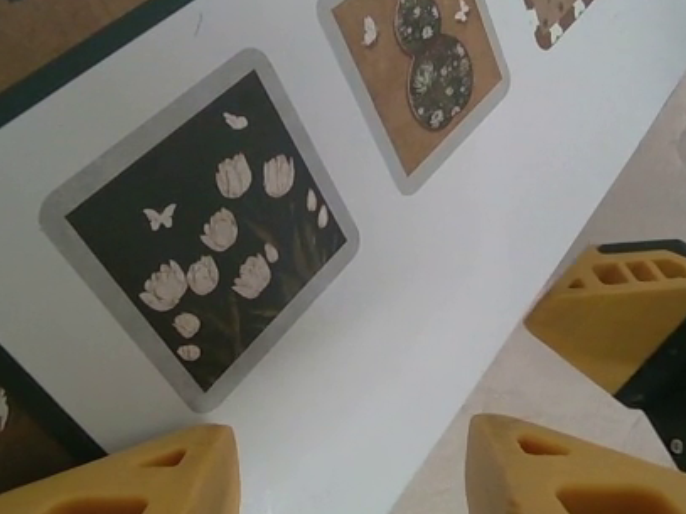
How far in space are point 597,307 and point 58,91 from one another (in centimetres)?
18.9

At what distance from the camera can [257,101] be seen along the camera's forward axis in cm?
9.2

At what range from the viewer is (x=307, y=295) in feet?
0.34

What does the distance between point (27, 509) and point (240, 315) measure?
0.120 ft

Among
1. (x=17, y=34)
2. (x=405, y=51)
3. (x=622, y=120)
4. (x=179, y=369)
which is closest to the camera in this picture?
(x=17, y=34)

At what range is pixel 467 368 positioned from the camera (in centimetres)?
13.8

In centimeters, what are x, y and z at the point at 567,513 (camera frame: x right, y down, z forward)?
(2.2, 2.5, 6.7)

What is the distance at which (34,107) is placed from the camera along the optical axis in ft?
0.24

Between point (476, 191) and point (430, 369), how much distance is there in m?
0.04

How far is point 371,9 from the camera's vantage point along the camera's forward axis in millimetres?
104

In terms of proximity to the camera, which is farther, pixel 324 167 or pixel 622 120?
pixel 622 120

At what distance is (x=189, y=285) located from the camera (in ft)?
0.29

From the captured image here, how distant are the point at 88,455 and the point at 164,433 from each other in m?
0.01

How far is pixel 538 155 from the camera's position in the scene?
143mm

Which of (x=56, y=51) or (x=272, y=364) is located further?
(x=272, y=364)

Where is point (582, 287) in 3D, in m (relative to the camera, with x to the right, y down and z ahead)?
(0.079, 0.010, 0.218)

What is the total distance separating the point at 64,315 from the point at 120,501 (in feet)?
0.07

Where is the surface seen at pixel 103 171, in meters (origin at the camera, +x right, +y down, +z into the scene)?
(-0.029, -0.010, 0.079)

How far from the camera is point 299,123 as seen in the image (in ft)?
0.32

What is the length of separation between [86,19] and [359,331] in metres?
0.07

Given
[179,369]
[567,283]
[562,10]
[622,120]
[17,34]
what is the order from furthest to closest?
1. [567,283]
2. [622,120]
3. [562,10]
4. [179,369]
5. [17,34]

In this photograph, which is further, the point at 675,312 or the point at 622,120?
the point at 675,312

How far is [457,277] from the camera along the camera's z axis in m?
0.13
